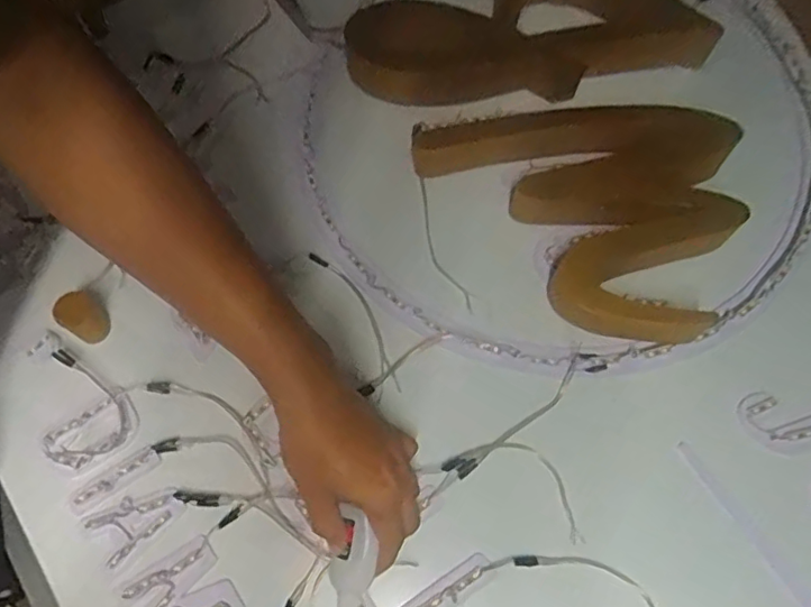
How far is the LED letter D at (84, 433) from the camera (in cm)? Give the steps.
Edge pixels: (48, 459), (133, 403)
Physical span ≈ 8.6 cm
Span in pixels = √((133 - 48)² + (459 - 403)²) = 102 px
Focal length ≈ 630 px
Distance = focal length · physical span / span in pixels = 630 · 8.6 / 102 = 53.1 cm
